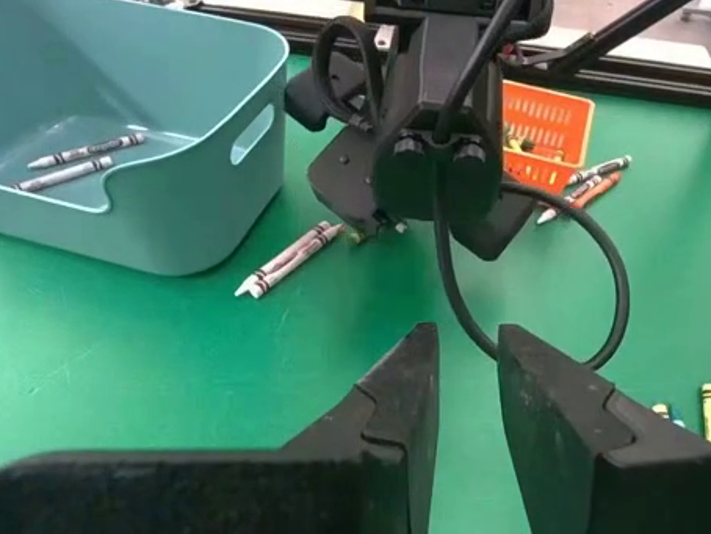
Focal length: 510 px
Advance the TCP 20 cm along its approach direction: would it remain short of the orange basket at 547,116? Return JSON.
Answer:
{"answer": true}
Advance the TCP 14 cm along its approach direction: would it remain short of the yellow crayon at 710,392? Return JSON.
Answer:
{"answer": true}
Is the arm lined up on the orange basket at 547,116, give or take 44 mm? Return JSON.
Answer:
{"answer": false}
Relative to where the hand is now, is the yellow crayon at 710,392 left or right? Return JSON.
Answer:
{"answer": "right"}
